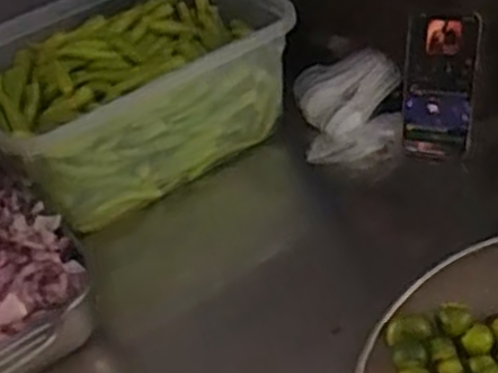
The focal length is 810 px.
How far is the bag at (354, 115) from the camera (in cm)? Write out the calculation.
Opposite edges: (360, 49), (360, 168)
Actual size ≈ 14.4 cm
Apparent size = 168 - 49 = 119 px
Distance = focal length · actual size / apparent size = 810 · 14.4 / 119 = 98.0 cm
